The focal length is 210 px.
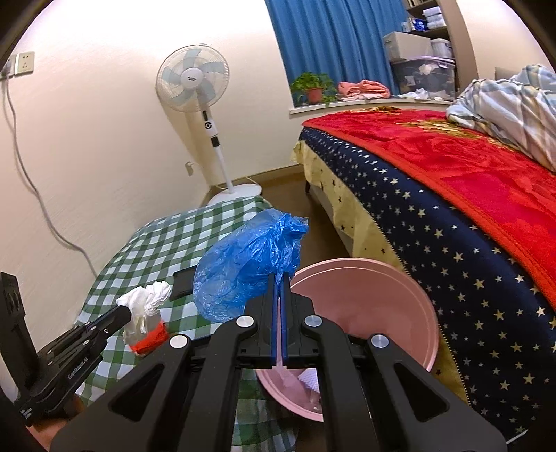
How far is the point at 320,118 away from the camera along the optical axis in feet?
2.962

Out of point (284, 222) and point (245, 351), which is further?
point (284, 222)

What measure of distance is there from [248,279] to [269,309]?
0.128 feet

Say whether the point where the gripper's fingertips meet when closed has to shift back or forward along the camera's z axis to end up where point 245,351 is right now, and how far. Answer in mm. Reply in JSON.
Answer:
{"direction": "back", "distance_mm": 60}

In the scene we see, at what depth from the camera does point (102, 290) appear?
37.6 centimetres

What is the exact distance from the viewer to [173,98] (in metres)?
0.971

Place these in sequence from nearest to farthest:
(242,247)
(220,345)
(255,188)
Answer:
(220,345) < (242,247) < (255,188)

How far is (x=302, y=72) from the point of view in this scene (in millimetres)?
1685

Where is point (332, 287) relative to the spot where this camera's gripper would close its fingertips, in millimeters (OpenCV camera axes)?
(92, 64, 217)

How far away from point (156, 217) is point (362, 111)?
3.476ft

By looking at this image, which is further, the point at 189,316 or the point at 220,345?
the point at 189,316

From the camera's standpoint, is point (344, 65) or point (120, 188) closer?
point (120, 188)

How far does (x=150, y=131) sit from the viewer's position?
85.1 centimetres

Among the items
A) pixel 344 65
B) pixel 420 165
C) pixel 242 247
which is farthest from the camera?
pixel 344 65

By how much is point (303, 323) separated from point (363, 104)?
173.5cm

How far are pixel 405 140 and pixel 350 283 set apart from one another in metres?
0.296

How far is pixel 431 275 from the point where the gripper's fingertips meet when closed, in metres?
0.215

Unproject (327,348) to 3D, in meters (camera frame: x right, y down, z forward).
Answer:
(0.017, 0.041, 0.064)

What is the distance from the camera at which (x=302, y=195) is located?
131.9 centimetres

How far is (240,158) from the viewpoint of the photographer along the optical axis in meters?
1.514

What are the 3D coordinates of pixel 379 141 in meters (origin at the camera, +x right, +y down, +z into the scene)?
(0.220, -0.187, 0.396)

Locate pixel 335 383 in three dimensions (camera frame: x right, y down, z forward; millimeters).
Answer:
(17, 45, 49)

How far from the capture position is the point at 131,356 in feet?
0.777

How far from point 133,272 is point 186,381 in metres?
0.500

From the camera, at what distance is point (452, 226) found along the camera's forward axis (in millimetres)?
176

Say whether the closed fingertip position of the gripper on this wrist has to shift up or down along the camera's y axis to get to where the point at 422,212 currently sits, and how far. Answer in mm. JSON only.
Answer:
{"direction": "up", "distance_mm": 57}

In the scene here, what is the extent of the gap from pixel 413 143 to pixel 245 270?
1.264 feet
